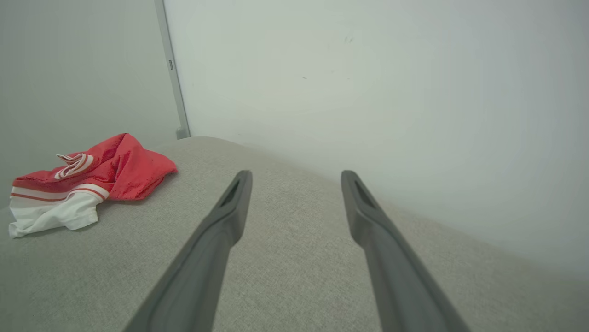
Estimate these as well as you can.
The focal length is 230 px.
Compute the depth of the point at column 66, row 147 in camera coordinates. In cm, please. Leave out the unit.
72.3
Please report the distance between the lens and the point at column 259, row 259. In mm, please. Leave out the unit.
274
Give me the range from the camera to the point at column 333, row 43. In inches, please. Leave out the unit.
19.8
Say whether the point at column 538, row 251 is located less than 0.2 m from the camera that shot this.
No
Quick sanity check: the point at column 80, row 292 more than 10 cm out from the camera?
Yes
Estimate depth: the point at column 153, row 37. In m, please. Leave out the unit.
0.801
